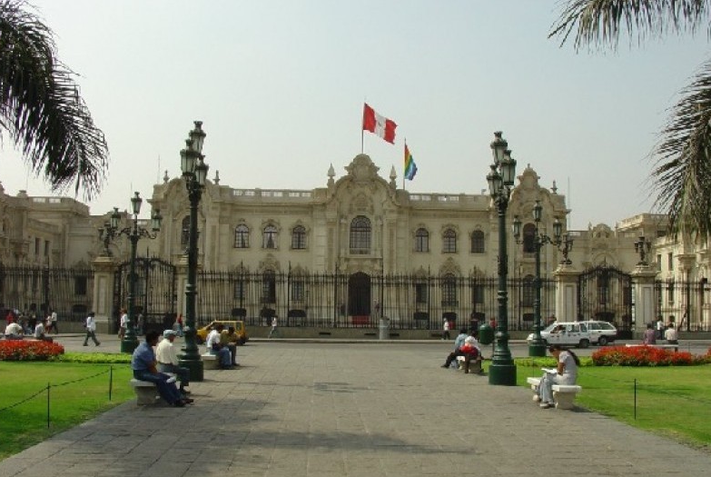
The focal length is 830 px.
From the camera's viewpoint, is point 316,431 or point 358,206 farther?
point 358,206

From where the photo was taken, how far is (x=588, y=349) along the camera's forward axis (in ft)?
106

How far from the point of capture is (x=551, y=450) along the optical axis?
9138mm

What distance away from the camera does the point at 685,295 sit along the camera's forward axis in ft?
174

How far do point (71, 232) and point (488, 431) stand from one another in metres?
58.8

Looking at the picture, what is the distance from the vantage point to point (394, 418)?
37.9ft

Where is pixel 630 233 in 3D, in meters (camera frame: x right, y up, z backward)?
(21.22, 0.35, -63.87)

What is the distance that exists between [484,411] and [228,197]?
147 feet

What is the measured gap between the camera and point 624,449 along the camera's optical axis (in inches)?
363

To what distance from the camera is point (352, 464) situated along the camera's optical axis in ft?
27.0

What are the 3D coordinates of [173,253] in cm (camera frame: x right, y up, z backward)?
(-1195, -102, -5477)

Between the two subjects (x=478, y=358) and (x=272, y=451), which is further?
(x=478, y=358)

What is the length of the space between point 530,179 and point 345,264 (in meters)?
13.7

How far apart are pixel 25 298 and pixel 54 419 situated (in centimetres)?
4108

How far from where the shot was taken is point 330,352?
27.6 metres

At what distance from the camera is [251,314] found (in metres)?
46.4

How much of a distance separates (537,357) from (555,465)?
16.5 metres

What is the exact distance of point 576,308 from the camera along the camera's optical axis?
3641 cm

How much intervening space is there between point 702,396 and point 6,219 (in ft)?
172

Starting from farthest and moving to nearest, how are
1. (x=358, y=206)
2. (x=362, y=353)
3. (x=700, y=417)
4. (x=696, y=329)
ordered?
(x=358, y=206)
(x=696, y=329)
(x=362, y=353)
(x=700, y=417)

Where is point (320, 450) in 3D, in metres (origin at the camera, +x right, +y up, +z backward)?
(-0.37, -2.29, -9.01)

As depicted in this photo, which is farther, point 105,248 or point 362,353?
point 105,248

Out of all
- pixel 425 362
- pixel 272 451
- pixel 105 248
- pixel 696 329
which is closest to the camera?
pixel 272 451
